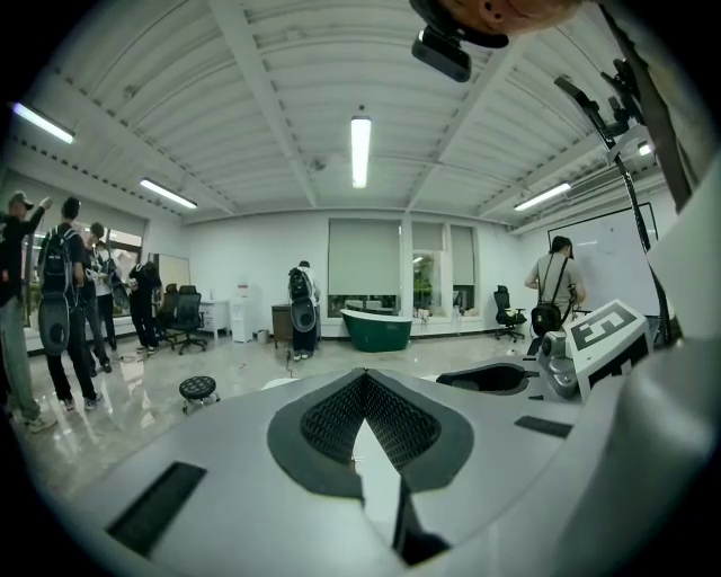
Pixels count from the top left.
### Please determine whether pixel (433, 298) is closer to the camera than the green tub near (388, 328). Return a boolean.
False

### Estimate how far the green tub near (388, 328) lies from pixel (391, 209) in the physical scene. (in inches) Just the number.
95.3

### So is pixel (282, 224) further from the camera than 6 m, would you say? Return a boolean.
False

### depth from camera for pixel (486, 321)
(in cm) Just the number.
356.4

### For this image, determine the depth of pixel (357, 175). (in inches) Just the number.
80.4

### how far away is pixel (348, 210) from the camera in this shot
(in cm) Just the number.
353.3

